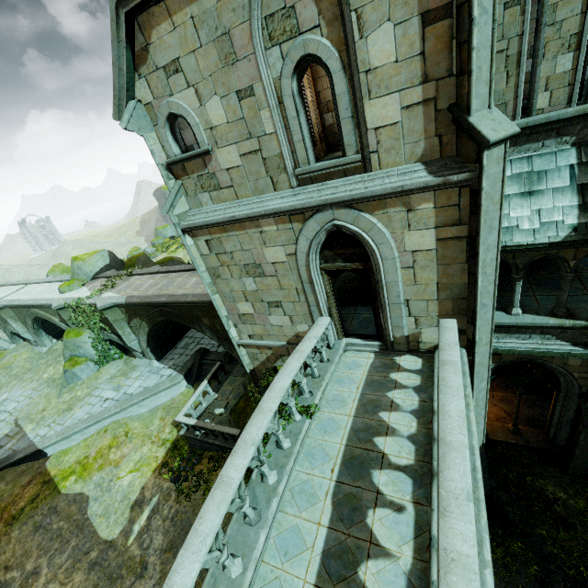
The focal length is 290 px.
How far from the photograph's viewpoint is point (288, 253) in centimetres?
785

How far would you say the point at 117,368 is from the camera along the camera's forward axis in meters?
20.3

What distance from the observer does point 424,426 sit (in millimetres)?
5973

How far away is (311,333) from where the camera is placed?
7.55 m

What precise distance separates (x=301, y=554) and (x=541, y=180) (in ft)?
29.4

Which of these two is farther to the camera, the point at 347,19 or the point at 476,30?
the point at 347,19

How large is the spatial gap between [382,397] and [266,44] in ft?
25.6

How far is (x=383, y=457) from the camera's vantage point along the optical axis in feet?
18.4

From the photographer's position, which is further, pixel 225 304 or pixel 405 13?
pixel 225 304

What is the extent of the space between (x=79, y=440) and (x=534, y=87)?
23847mm

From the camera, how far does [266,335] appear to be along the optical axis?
33.2 feet

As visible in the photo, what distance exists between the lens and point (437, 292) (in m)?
6.92

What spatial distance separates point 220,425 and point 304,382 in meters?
7.65

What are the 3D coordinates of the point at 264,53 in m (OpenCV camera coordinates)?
(-0.58, -4.65, 5.69)

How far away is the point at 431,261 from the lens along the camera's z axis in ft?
21.5

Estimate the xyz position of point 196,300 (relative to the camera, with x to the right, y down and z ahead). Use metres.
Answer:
(-4.75, 0.33, 14.27)

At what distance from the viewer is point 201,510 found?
13.8ft

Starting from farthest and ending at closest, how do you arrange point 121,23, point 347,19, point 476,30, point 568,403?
1. point 568,403
2. point 121,23
3. point 347,19
4. point 476,30

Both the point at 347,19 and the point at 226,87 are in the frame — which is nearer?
the point at 347,19

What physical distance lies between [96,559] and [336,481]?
12.8 meters

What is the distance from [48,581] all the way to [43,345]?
2040cm

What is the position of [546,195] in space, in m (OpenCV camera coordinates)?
(5.71, -2.23, 6.65)

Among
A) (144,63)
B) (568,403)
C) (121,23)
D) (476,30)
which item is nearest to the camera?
(476,30)
